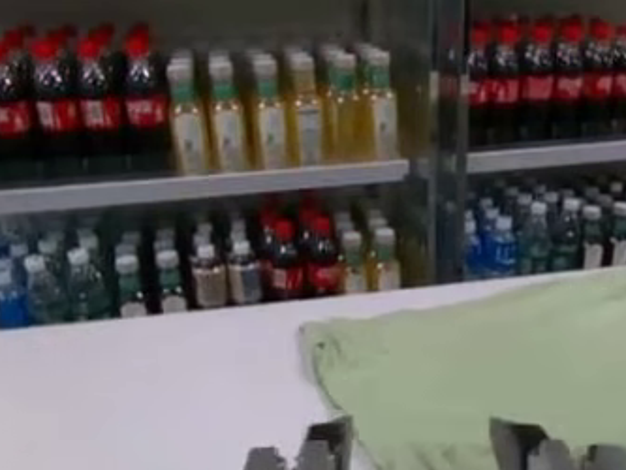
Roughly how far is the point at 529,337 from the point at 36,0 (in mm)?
1237

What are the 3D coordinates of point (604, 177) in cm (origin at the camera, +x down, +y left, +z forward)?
(-14.7, -73.9, 151.1)

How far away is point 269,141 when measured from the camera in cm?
117.9

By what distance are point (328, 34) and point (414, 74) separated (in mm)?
331

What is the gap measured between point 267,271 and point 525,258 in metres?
0.563

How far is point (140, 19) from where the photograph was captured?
53.10 inches

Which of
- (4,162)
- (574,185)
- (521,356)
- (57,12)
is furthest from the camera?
(574,185)

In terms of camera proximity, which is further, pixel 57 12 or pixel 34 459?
pixel 57 12

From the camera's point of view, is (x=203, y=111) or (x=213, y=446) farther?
(x=203, y=111)

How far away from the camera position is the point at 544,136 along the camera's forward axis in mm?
1274

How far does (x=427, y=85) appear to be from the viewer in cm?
111.5

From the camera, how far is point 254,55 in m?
1.225

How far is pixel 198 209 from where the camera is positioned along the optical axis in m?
1.405

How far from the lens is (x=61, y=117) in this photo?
3.659 feet

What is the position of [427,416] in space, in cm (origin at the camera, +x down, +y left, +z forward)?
(10.8, -6.9, 35.9)

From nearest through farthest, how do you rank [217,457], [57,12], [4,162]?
[217,457], [4,162], [57,12]

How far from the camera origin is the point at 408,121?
119.2cm

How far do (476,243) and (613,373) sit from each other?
0.928 m

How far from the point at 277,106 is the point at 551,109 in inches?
22.29

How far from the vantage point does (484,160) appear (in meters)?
1.228

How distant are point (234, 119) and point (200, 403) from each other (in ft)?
2.723

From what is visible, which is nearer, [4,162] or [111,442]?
[111,442]

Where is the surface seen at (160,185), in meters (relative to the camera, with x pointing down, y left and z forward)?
(-0.085, 0.263, 1.142)
